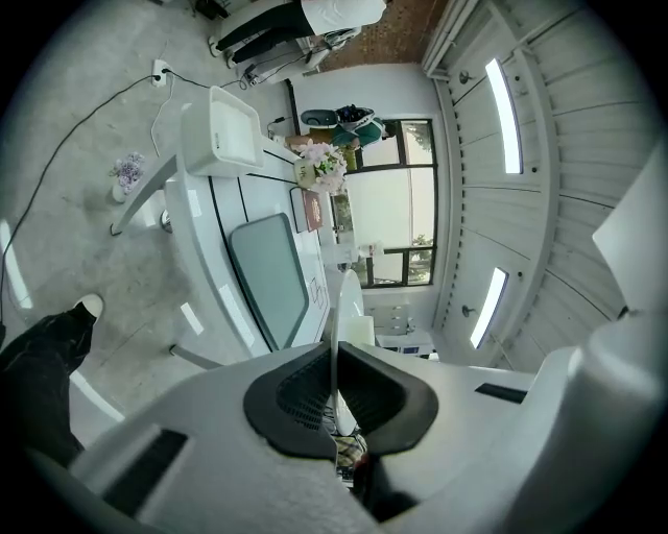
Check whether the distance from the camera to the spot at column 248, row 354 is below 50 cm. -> Yes.
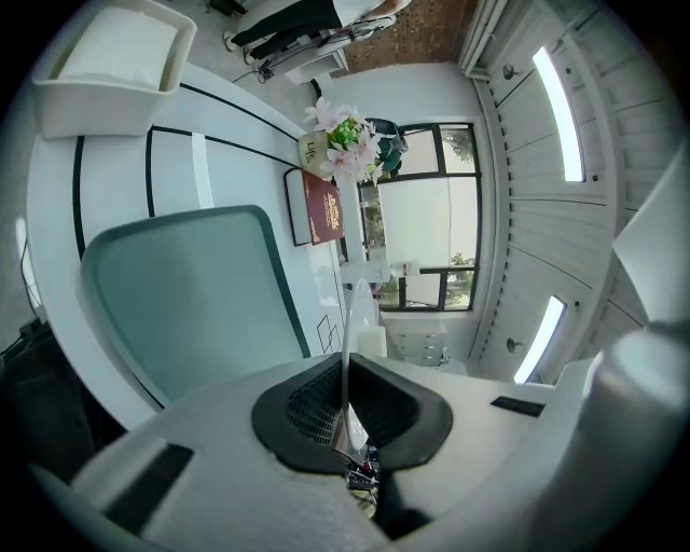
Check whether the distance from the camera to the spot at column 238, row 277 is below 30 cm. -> Yes.
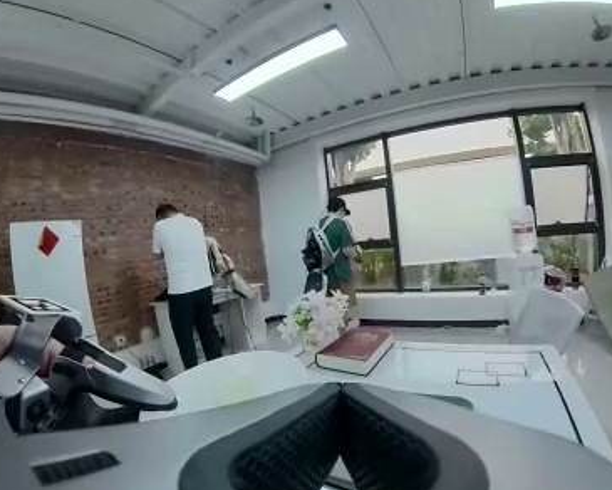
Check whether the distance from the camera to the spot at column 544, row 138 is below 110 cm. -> No.
